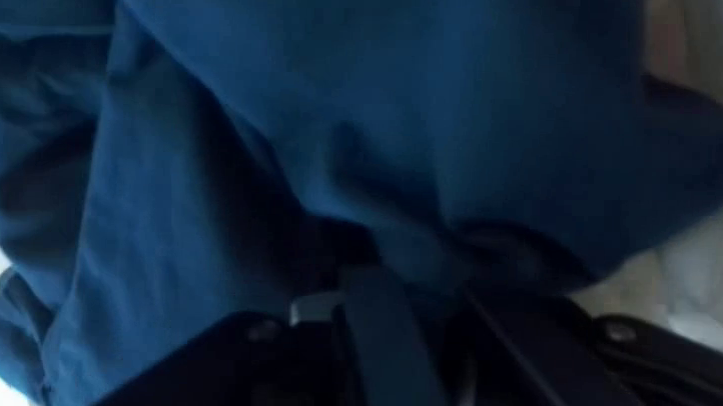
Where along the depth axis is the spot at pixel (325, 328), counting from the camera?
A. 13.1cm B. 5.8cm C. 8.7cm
A
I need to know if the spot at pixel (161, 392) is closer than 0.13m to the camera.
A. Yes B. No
A
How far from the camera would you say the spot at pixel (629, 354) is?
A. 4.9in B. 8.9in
A
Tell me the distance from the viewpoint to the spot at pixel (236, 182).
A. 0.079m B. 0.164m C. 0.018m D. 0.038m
B
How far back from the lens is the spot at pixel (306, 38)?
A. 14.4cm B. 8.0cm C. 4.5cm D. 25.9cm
A
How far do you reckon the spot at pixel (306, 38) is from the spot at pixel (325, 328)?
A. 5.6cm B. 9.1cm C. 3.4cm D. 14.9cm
A
